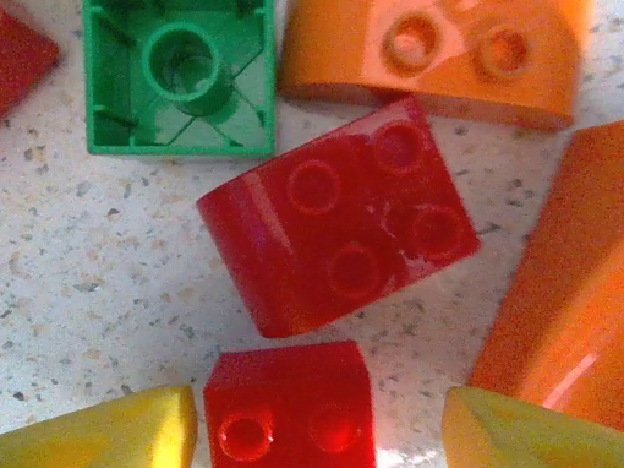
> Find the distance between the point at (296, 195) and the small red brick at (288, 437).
4.4cm
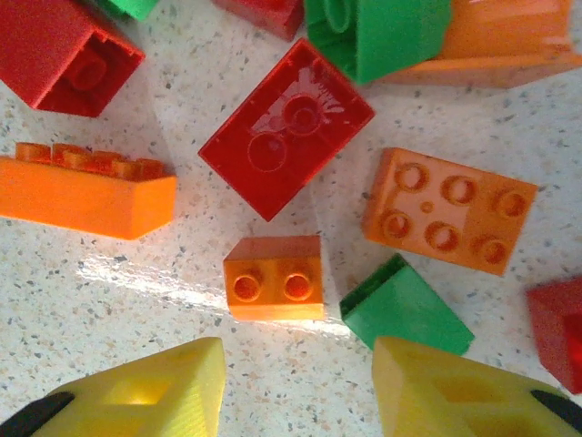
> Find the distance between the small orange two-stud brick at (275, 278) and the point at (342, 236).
3.8cm
